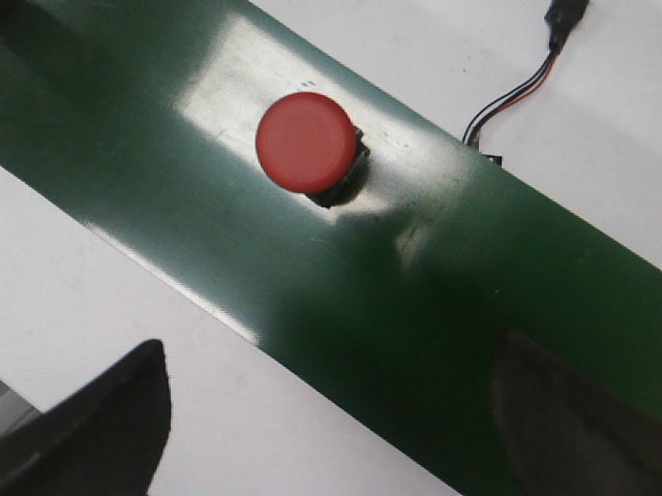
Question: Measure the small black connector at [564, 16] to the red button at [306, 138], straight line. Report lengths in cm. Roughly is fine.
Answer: About 23 centimetres apart.

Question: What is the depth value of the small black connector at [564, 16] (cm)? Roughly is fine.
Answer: That's 30 centimetres.

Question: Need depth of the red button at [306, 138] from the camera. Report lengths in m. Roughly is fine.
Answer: Somewhere near 0.16 metres.

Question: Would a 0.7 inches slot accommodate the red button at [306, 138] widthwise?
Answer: no

